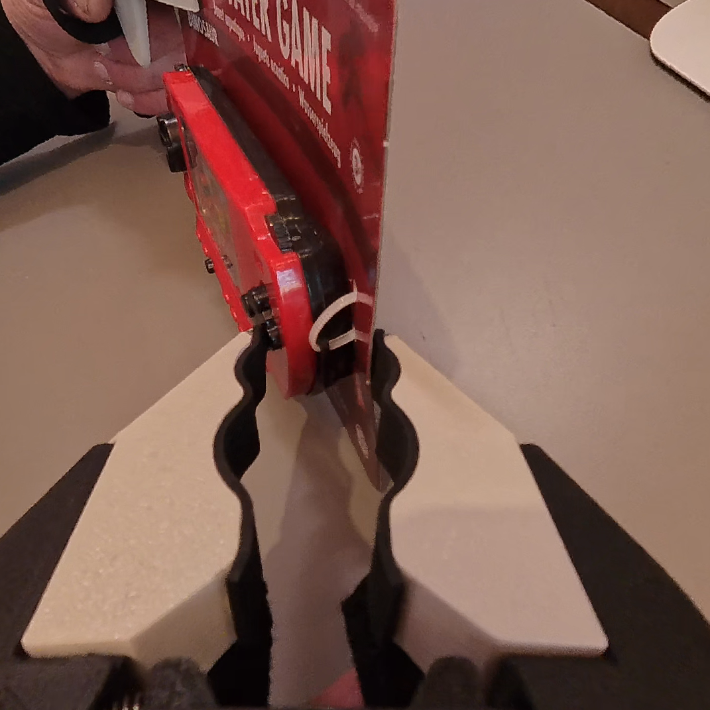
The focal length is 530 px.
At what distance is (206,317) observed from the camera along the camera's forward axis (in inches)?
10.04

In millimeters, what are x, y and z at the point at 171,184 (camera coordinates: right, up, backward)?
(-117, 106, -332)

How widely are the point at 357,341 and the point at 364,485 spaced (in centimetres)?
6.5

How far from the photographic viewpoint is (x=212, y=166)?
6.48 inches

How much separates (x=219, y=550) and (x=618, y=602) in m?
0.052

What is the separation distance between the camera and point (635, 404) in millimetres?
174

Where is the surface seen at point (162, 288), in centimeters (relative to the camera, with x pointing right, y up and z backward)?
(-10.4, 3.5, -27.9)

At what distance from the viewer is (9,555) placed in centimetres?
6.8

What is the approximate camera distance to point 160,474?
0.271 ft

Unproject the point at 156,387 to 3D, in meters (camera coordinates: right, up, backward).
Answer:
(-0.093, -0.015, -0.240)

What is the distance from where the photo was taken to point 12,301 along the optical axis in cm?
31.5

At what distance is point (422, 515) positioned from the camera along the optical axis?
79mm

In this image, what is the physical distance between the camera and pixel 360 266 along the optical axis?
128 millimetres

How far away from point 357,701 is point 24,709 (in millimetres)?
120

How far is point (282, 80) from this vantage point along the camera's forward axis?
152mm

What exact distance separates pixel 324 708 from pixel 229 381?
10.7 cm
